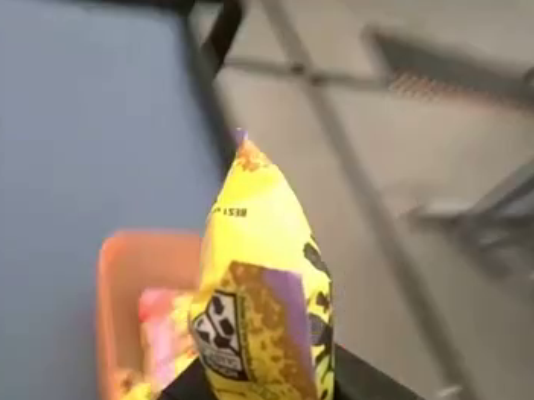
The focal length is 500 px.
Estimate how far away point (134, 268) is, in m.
0.309
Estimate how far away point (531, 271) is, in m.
2.071
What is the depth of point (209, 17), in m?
0.542
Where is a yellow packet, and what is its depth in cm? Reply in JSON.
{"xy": [262, 298], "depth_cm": 6.7}
